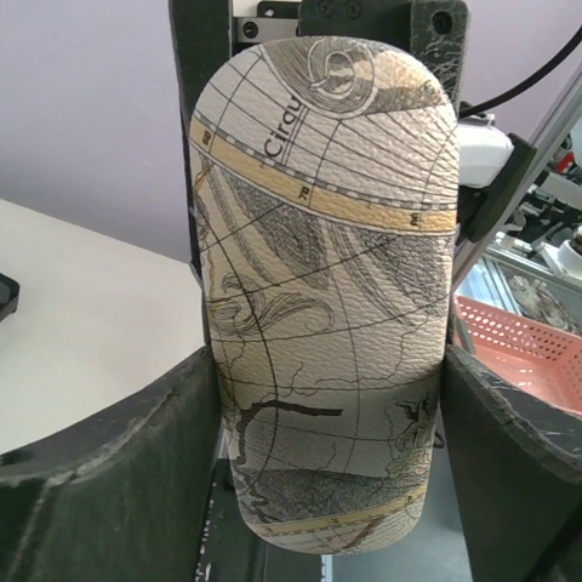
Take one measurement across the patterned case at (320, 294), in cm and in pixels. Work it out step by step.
Physical span: about 5.7 cm
Opposite edges: (206, 301), (448, 288)
Span in the image = sqrt((448 - 206)^2 + (301 - 288)^2) = 242 px
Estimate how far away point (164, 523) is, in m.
0.088
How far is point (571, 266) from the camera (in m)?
1.496
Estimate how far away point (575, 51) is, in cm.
69.1
